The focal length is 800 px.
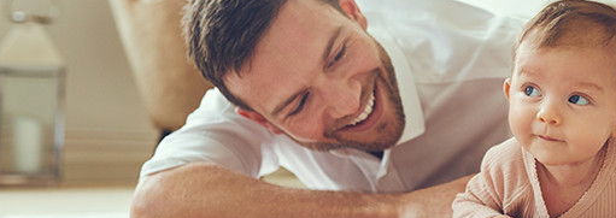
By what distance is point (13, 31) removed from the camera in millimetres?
2704

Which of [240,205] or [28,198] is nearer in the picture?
[240,205]

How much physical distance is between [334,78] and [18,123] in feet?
6.42

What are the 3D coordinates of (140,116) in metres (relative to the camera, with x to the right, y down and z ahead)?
(-0.66, 0.03, 3.24)

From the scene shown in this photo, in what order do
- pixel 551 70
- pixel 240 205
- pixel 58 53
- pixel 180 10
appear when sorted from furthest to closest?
1. pixel 58 53
2. pixel 180 10
3. pixel 240 205
4. pixel 551 70

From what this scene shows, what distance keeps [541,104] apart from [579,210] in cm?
16

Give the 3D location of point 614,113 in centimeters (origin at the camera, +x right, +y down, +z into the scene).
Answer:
(31, 1, 80)

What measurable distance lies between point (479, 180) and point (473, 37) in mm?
371

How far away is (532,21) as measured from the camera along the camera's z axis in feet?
2.74

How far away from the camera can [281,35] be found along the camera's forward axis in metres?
1.06

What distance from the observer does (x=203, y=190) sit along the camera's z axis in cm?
106

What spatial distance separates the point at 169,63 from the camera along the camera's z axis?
2.19 meters

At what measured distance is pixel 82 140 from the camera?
3051 mm

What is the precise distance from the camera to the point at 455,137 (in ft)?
4.02

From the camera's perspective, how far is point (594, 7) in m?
0.80

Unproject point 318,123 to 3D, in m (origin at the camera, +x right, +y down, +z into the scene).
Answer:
(0.01, 0.02, 1.09)

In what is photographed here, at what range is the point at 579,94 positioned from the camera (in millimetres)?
785

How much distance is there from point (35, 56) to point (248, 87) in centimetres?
177

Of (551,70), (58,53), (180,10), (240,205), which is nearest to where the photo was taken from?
(551,70)

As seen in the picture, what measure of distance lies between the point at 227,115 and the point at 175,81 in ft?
3.15

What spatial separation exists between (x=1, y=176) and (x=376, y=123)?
190cm

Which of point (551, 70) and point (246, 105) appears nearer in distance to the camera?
point (551, 70)
